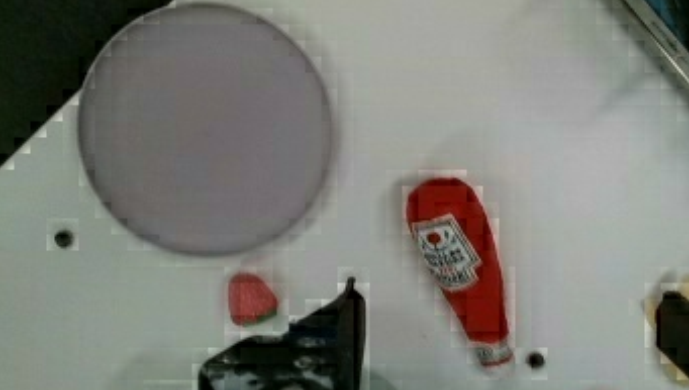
Give a pixel on the ketchup, and its distance along the optical axis in m.
=> [459, 263], 0.551 m
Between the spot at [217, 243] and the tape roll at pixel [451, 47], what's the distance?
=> There isn't a tape roll in this view.
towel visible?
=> nope
